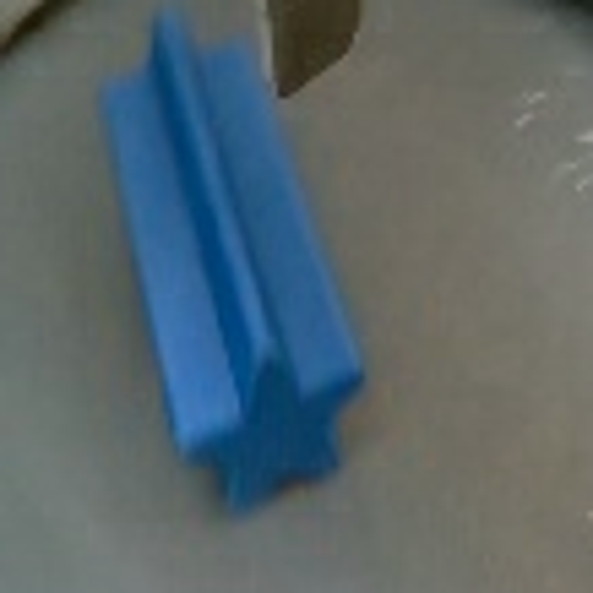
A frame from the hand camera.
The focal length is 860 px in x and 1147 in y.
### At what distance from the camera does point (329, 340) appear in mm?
195

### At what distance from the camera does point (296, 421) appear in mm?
194

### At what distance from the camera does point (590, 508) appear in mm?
196

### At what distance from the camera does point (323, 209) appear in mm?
257

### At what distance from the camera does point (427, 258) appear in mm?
243

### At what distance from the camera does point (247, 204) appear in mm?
220

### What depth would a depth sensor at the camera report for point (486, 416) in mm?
213

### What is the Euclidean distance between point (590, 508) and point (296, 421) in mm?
72

